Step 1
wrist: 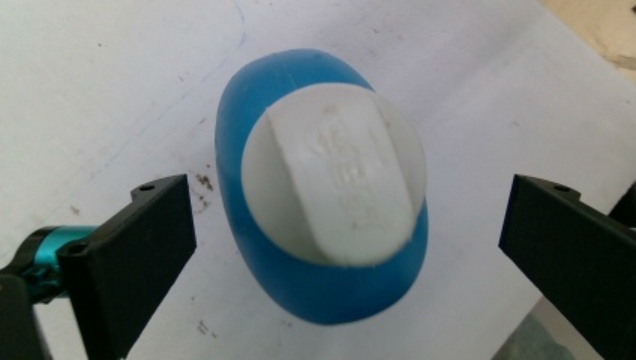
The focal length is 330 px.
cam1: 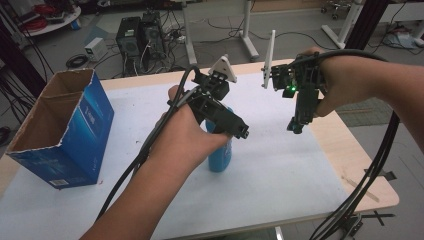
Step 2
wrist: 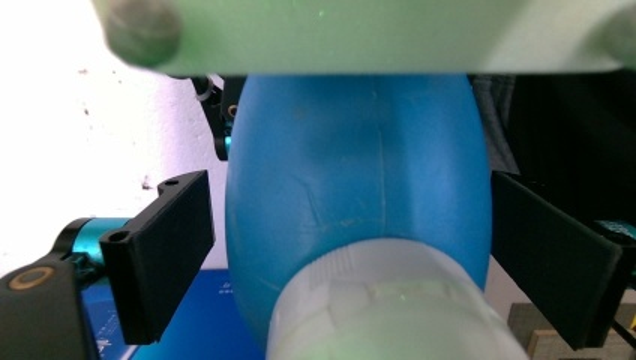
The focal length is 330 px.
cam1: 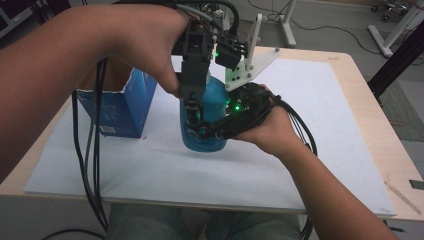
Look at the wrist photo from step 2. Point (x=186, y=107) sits 10.6 in from the camera.
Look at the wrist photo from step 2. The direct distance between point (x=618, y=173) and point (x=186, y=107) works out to 14.9 in.
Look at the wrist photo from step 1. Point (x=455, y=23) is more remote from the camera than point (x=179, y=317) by 1.9 in.
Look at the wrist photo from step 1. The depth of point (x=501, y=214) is 9.8 in.
